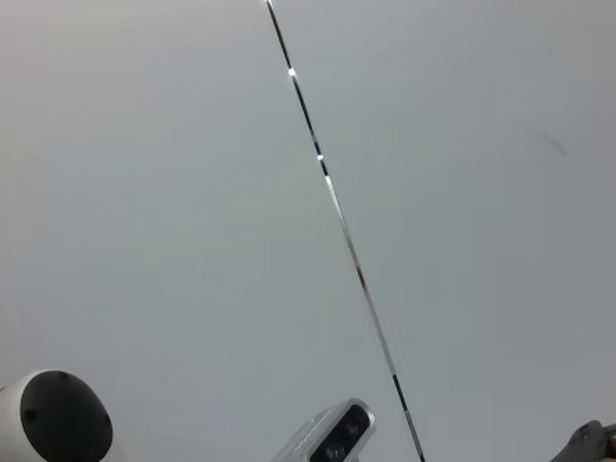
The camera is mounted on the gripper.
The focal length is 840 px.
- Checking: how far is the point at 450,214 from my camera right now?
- approx. 34.7 in
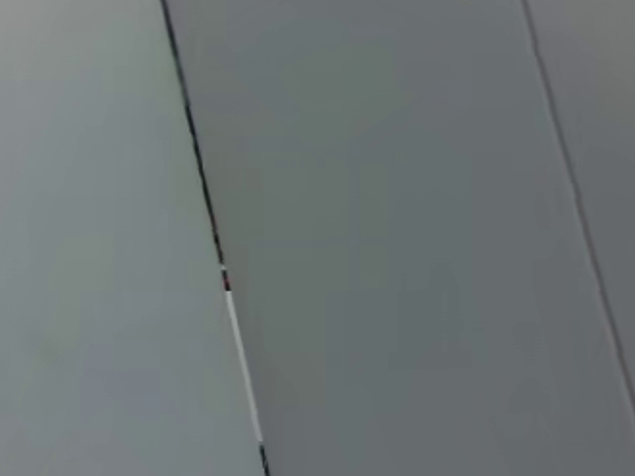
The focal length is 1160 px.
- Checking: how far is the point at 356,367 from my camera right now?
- approx. 33.3 in
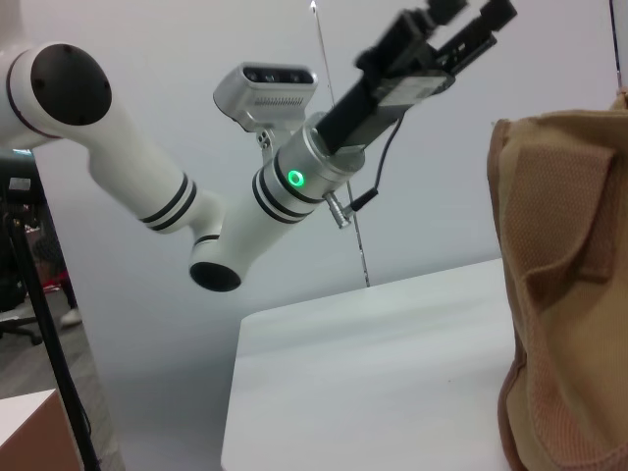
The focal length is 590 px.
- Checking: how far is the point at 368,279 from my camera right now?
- approx. 34.9 in
